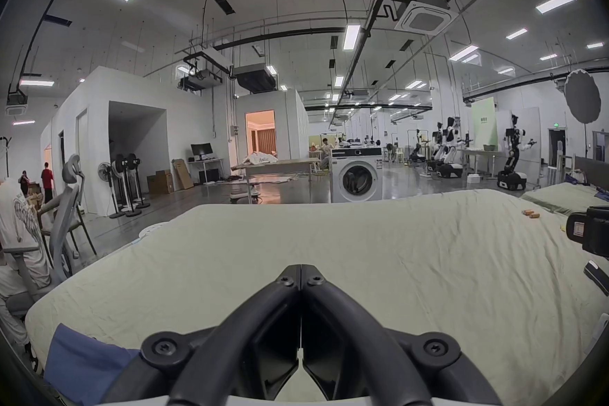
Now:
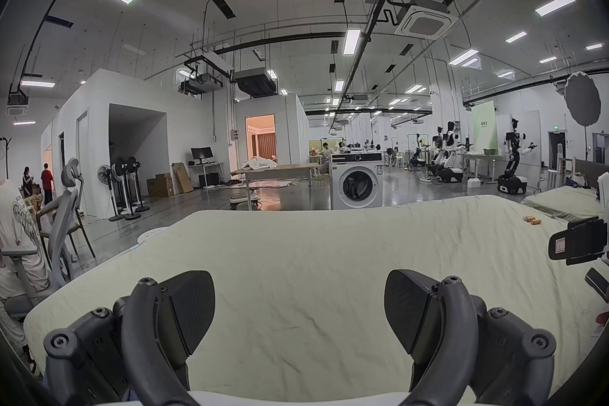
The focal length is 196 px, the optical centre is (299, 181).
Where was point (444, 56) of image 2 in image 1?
[444, 52]
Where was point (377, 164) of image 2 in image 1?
[377, 159]
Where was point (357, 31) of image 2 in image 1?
[357, 26]
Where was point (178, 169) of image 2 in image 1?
[178, 165]
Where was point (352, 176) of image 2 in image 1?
[351, 171]
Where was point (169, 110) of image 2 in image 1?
[168, 107]
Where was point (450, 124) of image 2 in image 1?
[450, 119]
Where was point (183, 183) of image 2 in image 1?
[183, 179]
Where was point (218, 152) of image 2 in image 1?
[218, 148]
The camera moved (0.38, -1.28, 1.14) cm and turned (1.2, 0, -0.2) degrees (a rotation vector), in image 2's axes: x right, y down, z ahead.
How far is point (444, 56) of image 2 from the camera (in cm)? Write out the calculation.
Same point in image 1: (444, 52)
Lens distortion: too large to triangulate
Depth ≈ 503.3 cm
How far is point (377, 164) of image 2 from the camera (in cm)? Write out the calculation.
Same point in image 1: (377, 159)
Lens distortion: small
Without the rotation = (377, 159) rotated by (-1.2, 0, 0.2) degrees = (377, 163)
Parallax in y = 163 − 164 = -1 px, too small to triangulate
Depth ≈ 205.8 cm
